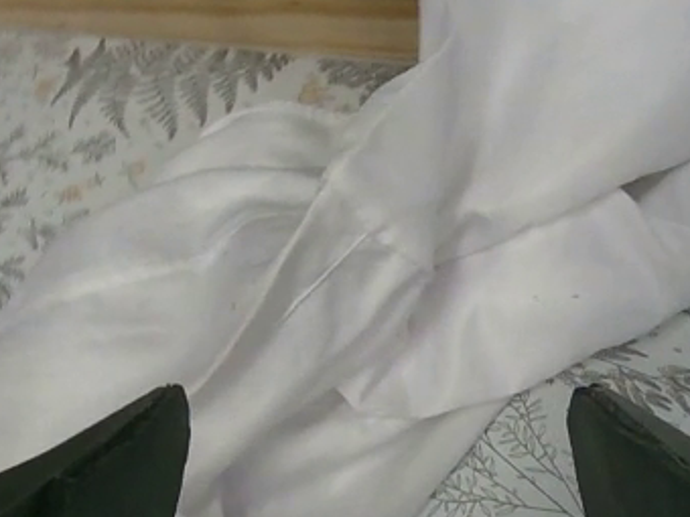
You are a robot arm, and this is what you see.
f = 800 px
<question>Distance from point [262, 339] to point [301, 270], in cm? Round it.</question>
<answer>Approximately 3 cm.</answer>
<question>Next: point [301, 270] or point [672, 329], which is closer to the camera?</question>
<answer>Point [301, 270].</answer>
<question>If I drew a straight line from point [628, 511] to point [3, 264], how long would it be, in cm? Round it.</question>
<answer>Approximately 42 cm.</answer>
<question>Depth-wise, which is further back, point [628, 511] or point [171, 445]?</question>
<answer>Point [171, 445].</answer>
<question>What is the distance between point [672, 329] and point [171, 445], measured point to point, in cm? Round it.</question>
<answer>Approximately 28 cm.</answer>
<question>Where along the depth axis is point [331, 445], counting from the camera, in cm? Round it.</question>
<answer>Approximately 35 cm.</answer>
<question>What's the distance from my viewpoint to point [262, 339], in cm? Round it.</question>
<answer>Approximately 29 cm.</answer>
